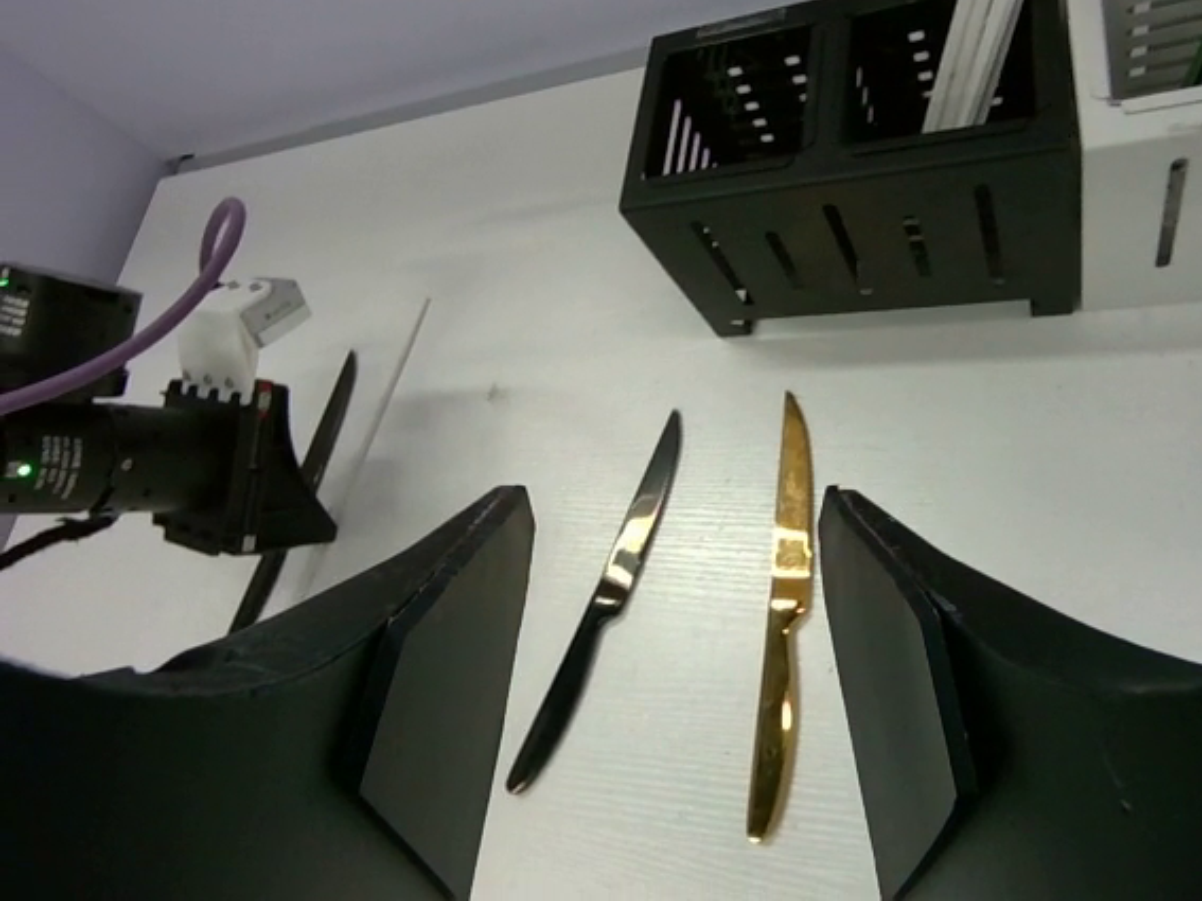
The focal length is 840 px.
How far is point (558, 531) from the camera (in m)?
0.478
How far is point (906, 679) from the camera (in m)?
0.091
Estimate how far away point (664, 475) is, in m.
0.461
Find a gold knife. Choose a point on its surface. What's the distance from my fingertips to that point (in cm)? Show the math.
Where the fingertips would meet: at (671, 505), depth ≈ 14.9 cm
Gold knife: at (793, 552), depth ≈ 41.5 cm
Forward = object depth - fingertip depth = 41.5 - 14.9 = 26.6 cm
Right of the fingertips ≈ 6.1 cm
Down from the fingertips ≈ 6.0 cm
Straight-line distance = sqrt(forward^2 + right^2 + down^2) = sqrt(26.6^2 + 6.1^2 + 6.0^2) = 27.9 cm
